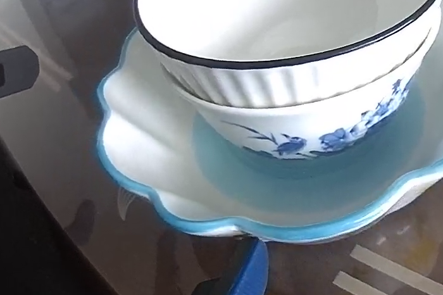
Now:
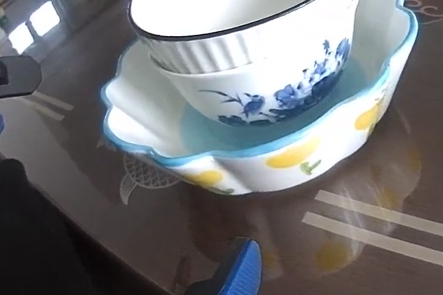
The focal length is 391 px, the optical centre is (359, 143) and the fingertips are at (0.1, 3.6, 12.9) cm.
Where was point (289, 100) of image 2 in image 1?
[337, 143]
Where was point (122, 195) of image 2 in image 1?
[119, 206]
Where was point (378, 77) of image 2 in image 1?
out of view
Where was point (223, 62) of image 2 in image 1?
[258, 99]
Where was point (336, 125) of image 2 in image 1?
[396, 194]
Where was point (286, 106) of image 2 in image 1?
[331, 149]
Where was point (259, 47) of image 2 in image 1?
[310, 86]
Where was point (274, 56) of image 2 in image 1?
[328, 98]
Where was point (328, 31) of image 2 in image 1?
[402, 69]
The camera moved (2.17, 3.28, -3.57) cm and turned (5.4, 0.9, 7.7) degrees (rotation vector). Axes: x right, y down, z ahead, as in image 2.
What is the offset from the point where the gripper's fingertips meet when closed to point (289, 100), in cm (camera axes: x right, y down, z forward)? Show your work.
Match in image 1: (337, 143)
Lens distortion: small
Without the rotation = (337, 143) rotated by (-5.4, -0.9, -7.7) degrees = (333, 183)
Parallax in y = 183 - 100 = 83 px
Pixels from centre = 183 - 143 = 40 px
Depth = (focal length * move down - pixels from centre * move ahead) / parallax = (391 * 3.28 - 40 * (-3.57)) / 83 = (1282.48 - (-142.8)) / 83 = 1425.28 / 83 = 17.2 cm
Right of the camera = (x - centre x) * depth / focal length = (289 - 359) * 17.2 / 391 = -3.1 cm
Down from the camera = (y - centre y) * depth / focal length = (100 - 143) * 17.2 / 391 = -1.9 cm
From the fingertips = (right, down, depth) - fingertips = (-3.1, -1.9, 17.2) - (0.1, 3.6, 12.9) = (-3.2, -5.5, 4.3) cm
Between the fingers? no
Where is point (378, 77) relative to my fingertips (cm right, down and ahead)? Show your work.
Match in image 1: out of view, so can't triangulate
Depth by eye: about 15.3 cm
Right of the camera = (x - centre x) * depth / focal length = (378 - 359) * 15.3 / 391 = 0.7 cm
Down from the camera = (y - centre y) * depth / focal length = (77 - 143) * 15.3 / 391 = -2.6 cm
From the fingertips = (right, down, depth) - fingertips = (0.7, -2.6, 15.3) - (0.1, 3.6, 12.9) = (0.6, -6.2, 2.4) cm
Between the fingers? no
